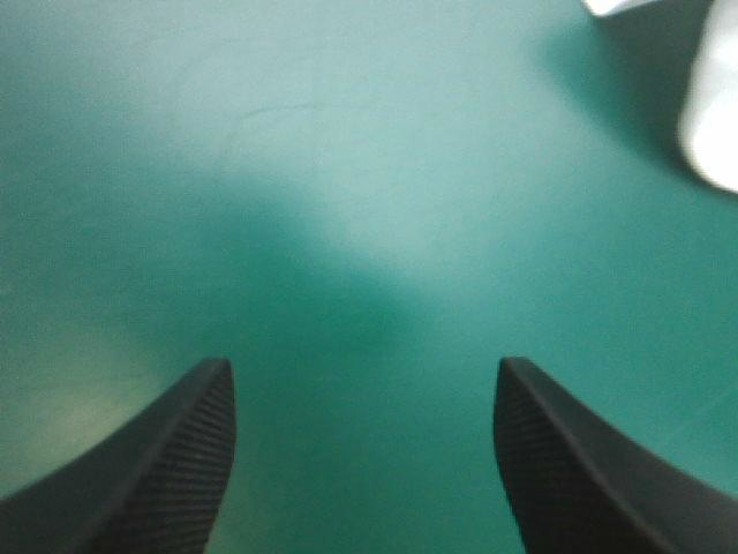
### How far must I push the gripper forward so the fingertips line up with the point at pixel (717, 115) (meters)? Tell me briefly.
Roughly 0.094 metres ahead of the tips.

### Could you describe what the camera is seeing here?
A smooth green surface fills most of the view, with pale reflections and soft shadows across it. Two dark gripper fingers reach in from the bottom corners, and parts of some white objects show at the top right.

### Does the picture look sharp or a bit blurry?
A bit blurry

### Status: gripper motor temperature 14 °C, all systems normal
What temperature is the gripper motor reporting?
14 °C

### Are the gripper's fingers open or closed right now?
Open, with a gap between them

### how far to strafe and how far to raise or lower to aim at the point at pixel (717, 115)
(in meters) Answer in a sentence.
Move 0.117 metres to the right and 0.045 metres up to align with the point at pixel (717, 115).

